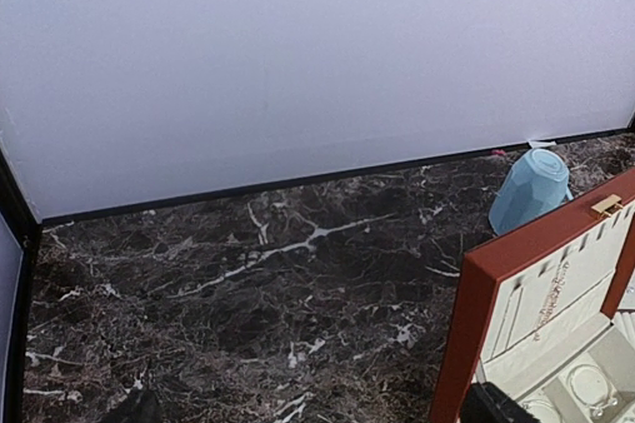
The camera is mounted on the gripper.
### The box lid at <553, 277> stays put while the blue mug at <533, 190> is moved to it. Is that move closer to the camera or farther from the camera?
closer

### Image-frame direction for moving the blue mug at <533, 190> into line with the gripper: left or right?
left

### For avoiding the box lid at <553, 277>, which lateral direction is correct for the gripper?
left

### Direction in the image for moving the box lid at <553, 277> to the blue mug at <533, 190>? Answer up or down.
up

